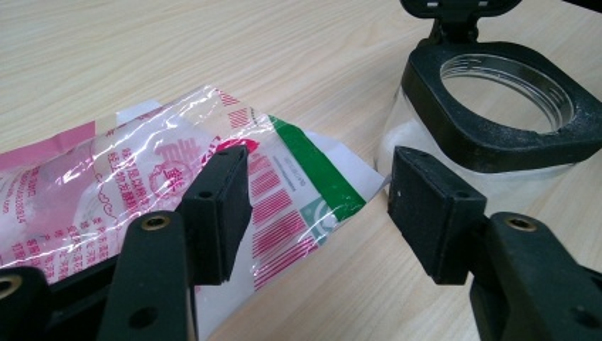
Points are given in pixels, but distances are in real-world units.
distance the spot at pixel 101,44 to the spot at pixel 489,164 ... 33.1 centimeters
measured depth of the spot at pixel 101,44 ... 28.7 centimeters
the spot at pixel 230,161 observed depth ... 9.5 centimeters
